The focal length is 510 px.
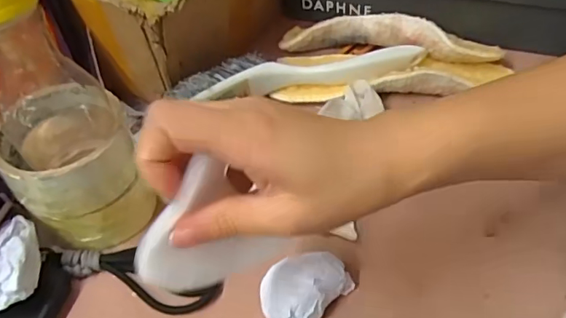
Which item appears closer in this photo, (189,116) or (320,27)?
(189,116)

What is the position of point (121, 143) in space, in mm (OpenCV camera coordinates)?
(-104, -10, 332)

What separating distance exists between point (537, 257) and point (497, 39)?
0.23 meters

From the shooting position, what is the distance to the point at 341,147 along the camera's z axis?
22.5cm

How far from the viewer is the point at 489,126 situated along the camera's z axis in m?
0.25

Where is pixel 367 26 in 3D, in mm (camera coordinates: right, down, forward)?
(79, -124, 476)

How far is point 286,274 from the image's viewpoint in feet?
1.03

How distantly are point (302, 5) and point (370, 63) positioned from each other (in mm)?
133

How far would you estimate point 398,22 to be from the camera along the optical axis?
18.19 inches

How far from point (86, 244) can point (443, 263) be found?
0.25 metres

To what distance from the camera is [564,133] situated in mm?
264

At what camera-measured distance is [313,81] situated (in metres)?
0.45

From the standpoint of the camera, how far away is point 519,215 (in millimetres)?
362

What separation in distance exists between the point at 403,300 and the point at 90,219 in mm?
214

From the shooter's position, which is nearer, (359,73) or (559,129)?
(559,129)

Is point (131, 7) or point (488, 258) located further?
point (131, 7)

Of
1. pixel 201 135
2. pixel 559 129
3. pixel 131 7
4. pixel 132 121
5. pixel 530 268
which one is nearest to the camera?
pixel 201 135

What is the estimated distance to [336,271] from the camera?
1.065ft

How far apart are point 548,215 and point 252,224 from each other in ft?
0.80

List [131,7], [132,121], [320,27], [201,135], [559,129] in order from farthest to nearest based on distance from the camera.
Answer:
1. [320,27]
2. [132,121]
3. [131,7]
4. [559,129]
5. [201,135]

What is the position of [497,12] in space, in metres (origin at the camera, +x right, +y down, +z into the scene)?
(0.200, -0.136, 0.467)

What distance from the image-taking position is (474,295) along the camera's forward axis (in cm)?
32.5

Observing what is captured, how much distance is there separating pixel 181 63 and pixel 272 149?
0.26 metres
